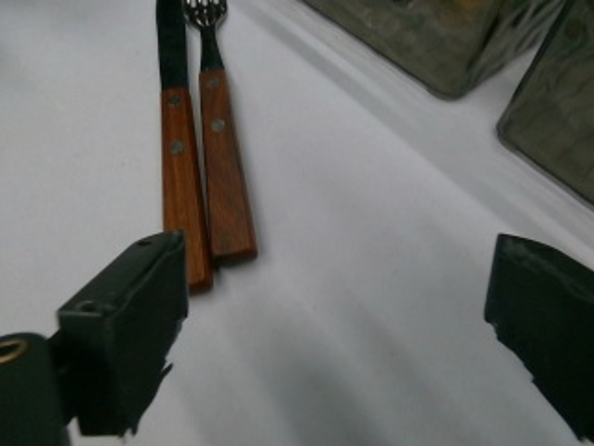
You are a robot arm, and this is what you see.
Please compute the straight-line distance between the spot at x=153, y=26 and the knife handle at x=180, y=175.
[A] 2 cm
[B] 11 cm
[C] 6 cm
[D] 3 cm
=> [B] 11 cm
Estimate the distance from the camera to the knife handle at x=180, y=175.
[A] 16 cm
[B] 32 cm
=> [A] 16 cm
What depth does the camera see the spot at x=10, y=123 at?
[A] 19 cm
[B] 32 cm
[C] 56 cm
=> [A] 19 cm
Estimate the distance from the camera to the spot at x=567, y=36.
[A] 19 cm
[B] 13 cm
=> [B] 13 cm
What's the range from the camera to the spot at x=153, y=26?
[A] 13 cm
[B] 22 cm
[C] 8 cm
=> [B] 22 cm
